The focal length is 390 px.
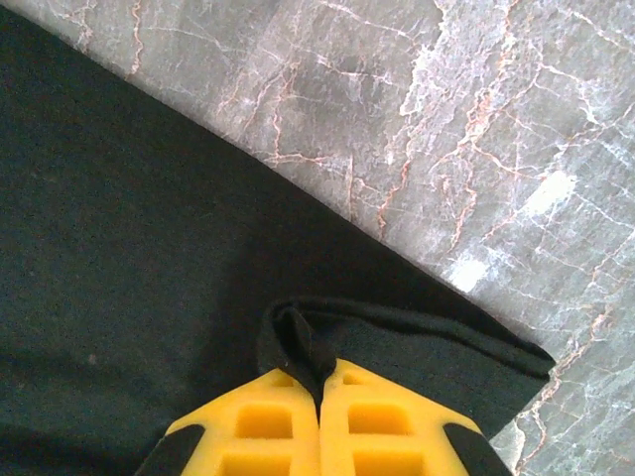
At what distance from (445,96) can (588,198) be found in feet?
0.195

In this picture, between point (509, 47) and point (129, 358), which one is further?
point (129, 358)

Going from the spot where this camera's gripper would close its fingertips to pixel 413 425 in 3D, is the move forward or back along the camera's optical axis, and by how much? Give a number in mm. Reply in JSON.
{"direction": "back", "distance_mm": 27}

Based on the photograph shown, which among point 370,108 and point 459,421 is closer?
point 459,421

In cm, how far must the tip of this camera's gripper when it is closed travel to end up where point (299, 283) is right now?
5.0

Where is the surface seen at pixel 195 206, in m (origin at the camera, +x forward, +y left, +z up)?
(0.132, 0.043, 0.010)

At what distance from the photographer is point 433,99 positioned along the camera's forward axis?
11.9 cm

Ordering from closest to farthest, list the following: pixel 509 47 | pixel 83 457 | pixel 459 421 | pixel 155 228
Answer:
pixel 459 421
pixel 509 47
pixel 155 228
pixel 83 457

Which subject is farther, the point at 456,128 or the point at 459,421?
the point at 456,128

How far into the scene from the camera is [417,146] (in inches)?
4.88

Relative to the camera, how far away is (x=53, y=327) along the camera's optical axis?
146 millimetres

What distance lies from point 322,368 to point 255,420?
0.061ft

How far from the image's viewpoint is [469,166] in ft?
0.411

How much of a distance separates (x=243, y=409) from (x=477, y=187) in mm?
99

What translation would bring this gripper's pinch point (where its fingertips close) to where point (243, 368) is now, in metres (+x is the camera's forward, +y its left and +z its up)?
(0.057, 0.031, -0.017)

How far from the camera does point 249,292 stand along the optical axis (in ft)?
0.461

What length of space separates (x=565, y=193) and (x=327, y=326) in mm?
92

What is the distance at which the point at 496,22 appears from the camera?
0.365ft

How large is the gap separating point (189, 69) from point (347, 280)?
0.282ft

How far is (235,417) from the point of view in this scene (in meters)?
0.068

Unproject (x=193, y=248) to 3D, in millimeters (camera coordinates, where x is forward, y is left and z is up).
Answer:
(137, 45, -5)

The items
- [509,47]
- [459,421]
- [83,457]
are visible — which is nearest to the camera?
[459,421]

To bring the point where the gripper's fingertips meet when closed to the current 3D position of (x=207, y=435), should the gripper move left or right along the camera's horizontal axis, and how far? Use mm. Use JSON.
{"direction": "left", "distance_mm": 18}

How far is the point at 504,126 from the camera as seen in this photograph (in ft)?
0.396

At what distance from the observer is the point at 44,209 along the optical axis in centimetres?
13.4

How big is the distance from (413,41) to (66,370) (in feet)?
0.566

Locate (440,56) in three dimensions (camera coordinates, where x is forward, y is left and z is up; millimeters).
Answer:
(115, -35, 53)
